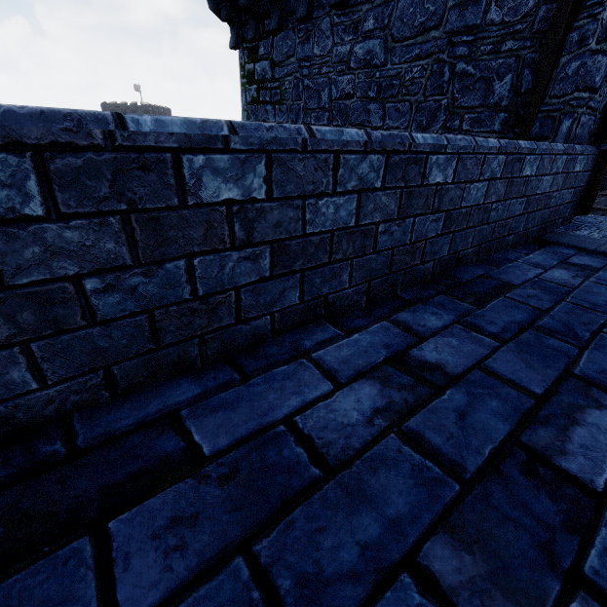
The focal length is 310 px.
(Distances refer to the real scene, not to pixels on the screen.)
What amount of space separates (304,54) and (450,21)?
331 centimetres

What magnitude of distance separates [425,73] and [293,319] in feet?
16.6

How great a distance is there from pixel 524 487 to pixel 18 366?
66.7 inches

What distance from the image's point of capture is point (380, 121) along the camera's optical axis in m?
5.55

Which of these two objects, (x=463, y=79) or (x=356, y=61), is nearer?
(x=463, y=79)

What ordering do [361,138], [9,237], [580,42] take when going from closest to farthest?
[9,237], [361,138], [580,42]

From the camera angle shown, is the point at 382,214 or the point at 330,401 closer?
the point at 330,401

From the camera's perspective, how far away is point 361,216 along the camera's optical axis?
1750 mm

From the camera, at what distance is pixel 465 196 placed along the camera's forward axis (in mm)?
2355

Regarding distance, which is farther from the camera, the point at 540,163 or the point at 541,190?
the point at 541,190

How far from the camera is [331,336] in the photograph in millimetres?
1727

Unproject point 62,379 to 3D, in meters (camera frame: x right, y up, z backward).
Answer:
(-0.86, -0.27, -1.13)

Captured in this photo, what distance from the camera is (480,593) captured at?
760 millimetres

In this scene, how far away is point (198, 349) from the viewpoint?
4.67 ft

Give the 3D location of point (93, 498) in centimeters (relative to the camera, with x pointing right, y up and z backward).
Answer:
(-63, -59, -95)

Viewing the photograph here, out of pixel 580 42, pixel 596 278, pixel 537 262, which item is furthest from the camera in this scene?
pixel 580 42

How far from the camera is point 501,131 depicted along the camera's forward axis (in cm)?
415

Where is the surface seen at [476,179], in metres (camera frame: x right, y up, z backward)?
(1.32, 0.94, -2.37)

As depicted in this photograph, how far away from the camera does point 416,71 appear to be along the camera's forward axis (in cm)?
483

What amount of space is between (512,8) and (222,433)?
18.3ft

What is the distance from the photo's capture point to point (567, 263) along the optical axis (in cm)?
304

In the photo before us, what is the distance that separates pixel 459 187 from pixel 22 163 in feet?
7.89

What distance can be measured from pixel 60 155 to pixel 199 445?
1.01 m
